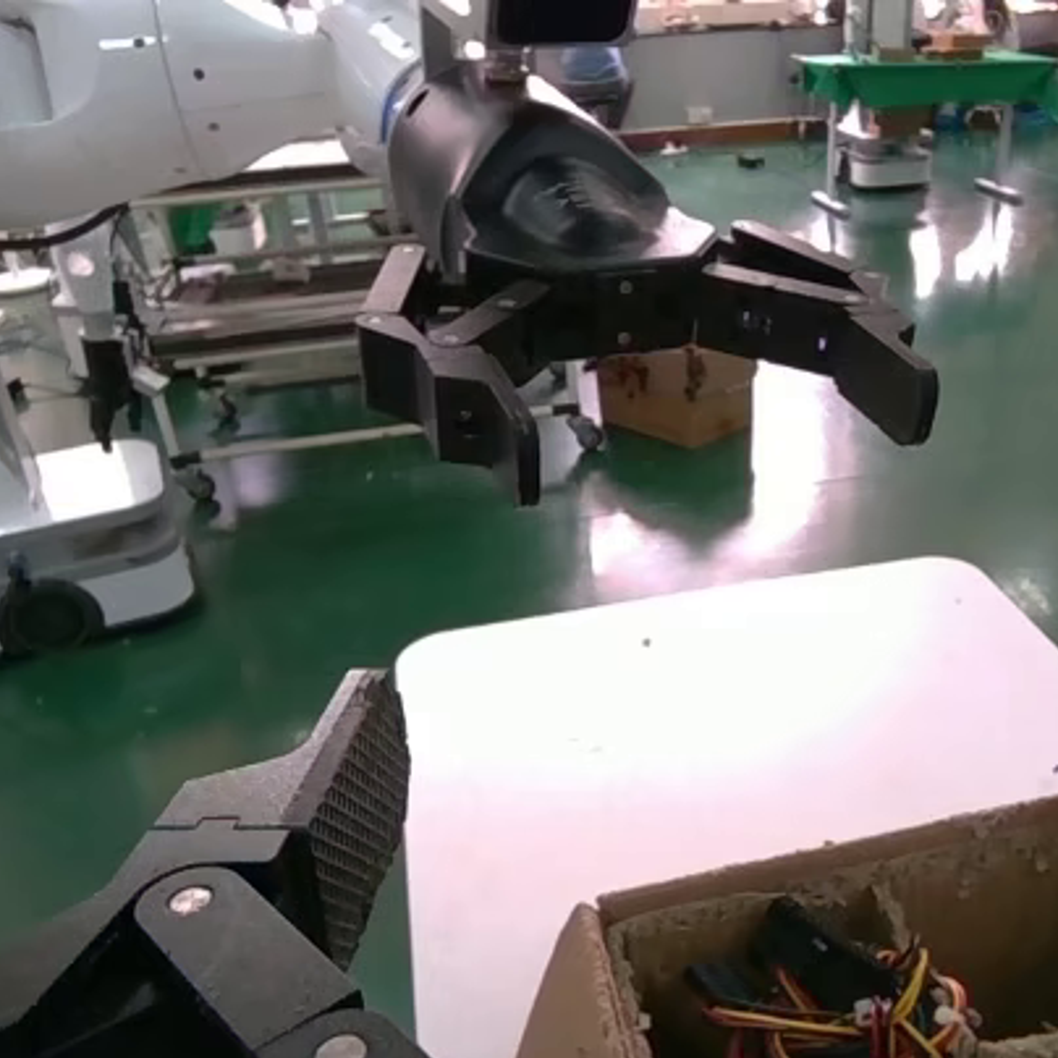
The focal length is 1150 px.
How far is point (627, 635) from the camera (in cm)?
107.6
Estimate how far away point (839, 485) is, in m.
2.979
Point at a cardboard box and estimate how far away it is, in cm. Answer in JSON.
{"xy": [676, 391], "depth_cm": 312.0}
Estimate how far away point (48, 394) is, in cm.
380.5
